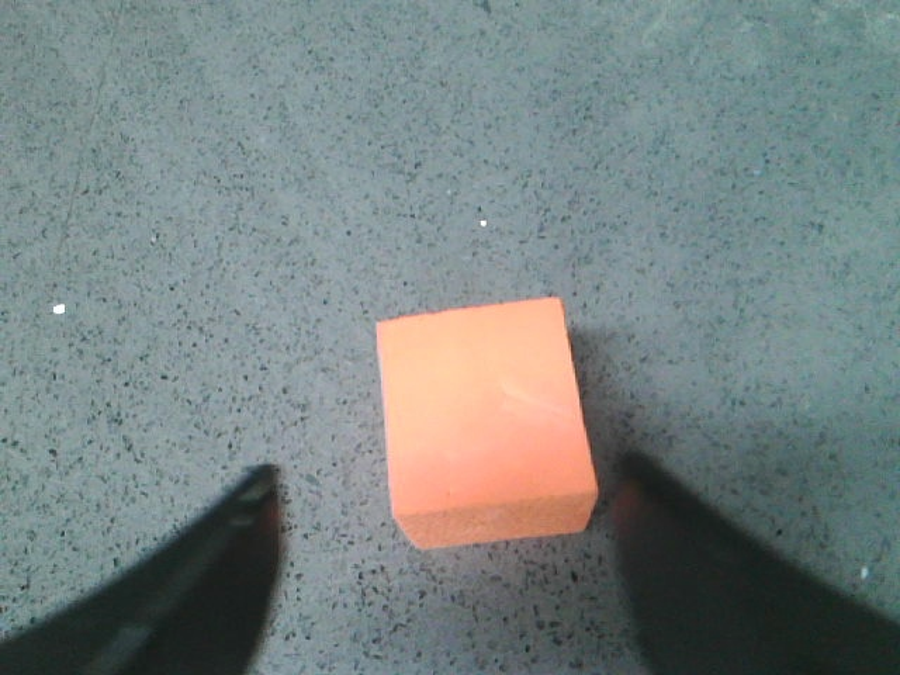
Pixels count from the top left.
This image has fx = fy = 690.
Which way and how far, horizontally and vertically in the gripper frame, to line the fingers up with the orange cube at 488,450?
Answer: Move the gripper 0.9 cm right and 3.4 cm down.
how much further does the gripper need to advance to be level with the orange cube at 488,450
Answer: 7.6 cm ahead.
